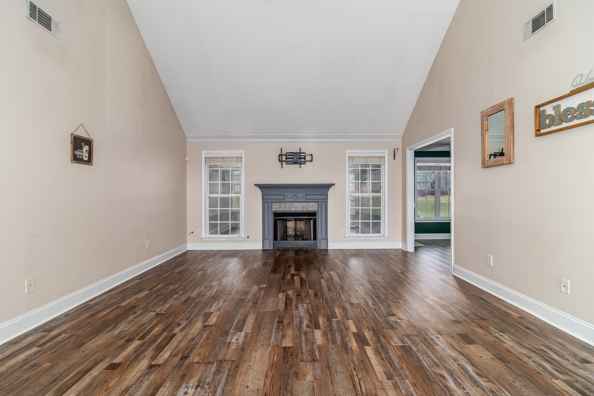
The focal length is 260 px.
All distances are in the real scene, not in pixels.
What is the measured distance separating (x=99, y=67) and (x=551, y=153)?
5.04 metres

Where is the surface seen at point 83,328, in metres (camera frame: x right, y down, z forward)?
(-1.92, 1.18, 2.32)

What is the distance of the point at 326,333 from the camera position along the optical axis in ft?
7.25

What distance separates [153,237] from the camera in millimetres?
4426

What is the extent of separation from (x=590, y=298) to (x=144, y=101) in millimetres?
5765

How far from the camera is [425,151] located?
737cm

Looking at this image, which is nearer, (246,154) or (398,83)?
(398,83)

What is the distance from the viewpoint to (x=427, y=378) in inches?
64.9

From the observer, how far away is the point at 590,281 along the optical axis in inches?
83.2

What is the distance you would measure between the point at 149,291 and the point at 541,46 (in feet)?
16.6

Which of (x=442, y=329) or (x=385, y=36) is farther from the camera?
(x=385, y=36)

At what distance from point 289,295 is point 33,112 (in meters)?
3.15

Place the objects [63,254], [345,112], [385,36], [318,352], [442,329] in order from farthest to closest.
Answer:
[345,112]
[385,36]
[63,254]
[442,329]
[318,352]

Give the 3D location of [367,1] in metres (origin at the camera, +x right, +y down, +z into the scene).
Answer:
(1.00, -2.79, 3.66)

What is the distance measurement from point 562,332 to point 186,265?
15.6ft

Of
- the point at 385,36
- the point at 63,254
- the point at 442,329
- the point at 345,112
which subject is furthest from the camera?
the point at 345,112

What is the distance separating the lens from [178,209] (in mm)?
5410

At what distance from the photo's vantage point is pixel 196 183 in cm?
589

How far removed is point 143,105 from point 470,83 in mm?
4843

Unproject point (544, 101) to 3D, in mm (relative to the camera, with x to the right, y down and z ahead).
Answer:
(2391, -928, 2492)

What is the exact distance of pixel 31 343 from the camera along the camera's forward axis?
6.83 ft

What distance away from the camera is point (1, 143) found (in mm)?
2109
